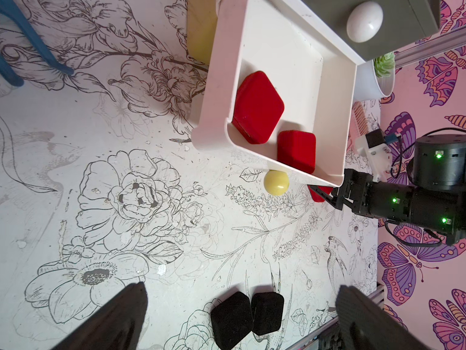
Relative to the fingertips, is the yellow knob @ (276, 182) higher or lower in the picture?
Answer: Higher
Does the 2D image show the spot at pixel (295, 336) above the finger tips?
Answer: No
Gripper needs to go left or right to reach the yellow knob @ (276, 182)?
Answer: Right
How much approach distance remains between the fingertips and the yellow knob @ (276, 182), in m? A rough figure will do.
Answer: 0.14 m
